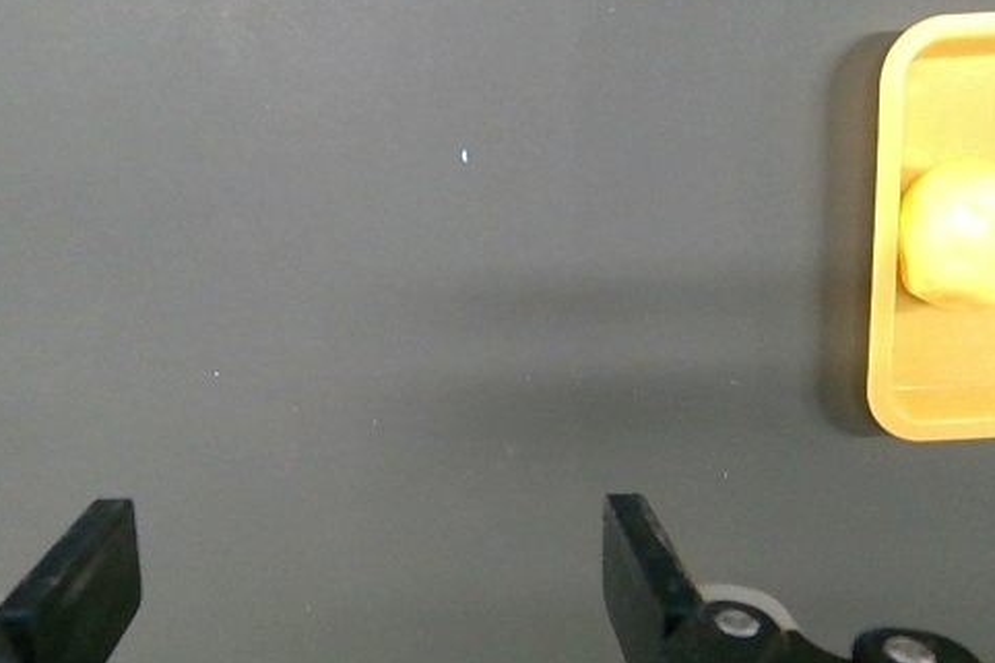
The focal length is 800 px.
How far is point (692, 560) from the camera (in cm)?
55.2
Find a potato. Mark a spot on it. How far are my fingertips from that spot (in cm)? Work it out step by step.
Where the fingertips would meet: at (373, 549), depth: about 16.4 cm
Potato: at (963, 232), depth: about 45.6 cm
Ahead = object depth - fingertip depth = 45.6 - 16.4 = 29.2 cm
Right of the fingertips: about 32.0 cm
Down from the fingertips: about -7.0 cm
Straight-line distance = sqrt(ahead^2 + right^2 + down^2) = sqrt(29.2^2 + 32.0^2 + (-7.0)^2) = 43.9 cm
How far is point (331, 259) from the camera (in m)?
0.516
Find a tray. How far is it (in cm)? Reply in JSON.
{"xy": [975, 409], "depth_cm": 51.2}
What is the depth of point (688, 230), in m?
0.510
